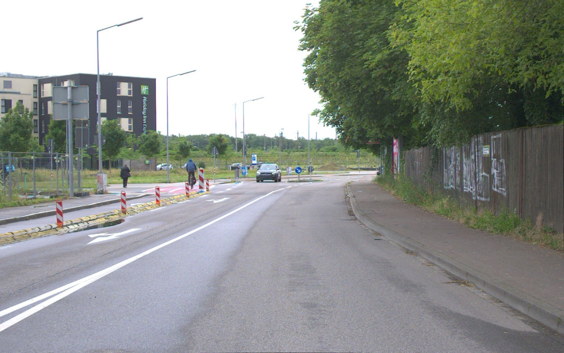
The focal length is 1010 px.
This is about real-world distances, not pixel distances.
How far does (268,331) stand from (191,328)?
0.74 metres

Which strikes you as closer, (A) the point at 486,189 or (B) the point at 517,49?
(B) the point at 517,49

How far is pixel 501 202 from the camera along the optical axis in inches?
879

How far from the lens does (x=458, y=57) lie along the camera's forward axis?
1225cm

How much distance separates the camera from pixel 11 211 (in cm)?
3386

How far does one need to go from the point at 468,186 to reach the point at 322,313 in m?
17.1

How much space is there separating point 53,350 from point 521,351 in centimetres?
400

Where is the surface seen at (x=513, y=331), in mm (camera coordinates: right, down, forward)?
(2264, 1530, 9760)

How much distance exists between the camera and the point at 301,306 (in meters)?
11.3

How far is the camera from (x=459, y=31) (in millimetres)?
11987

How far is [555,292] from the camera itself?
1156 cm

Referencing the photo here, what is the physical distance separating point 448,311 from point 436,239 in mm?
8504

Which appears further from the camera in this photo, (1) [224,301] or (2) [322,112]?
(2) [322,112]

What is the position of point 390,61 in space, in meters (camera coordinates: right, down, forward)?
(2.15, -2.17, 19.72)

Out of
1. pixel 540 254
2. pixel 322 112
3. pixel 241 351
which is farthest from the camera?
pixel 322 112

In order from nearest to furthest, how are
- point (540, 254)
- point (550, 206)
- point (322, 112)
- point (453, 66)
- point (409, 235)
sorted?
point (453, 66) < point (540, 254) < point (550, 206) < point (409, 235) < point (322, 112)

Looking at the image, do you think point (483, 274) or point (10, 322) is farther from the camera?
point (483, 274)

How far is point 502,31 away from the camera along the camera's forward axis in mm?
11918

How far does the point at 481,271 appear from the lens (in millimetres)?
13905

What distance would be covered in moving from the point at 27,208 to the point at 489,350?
3007cm

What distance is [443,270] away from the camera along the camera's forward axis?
15277 mm

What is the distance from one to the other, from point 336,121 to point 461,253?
48780 mm

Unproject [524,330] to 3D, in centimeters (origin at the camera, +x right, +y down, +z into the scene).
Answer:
(240, 154, 989)
